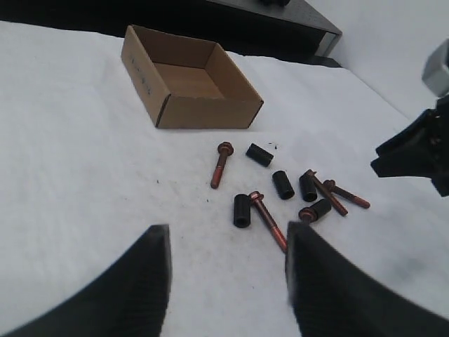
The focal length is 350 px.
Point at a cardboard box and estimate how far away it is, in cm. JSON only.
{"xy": [190, 78], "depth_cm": 53.2}
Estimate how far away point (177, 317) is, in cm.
26.0
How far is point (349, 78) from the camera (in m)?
0.857
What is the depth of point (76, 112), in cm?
37.3
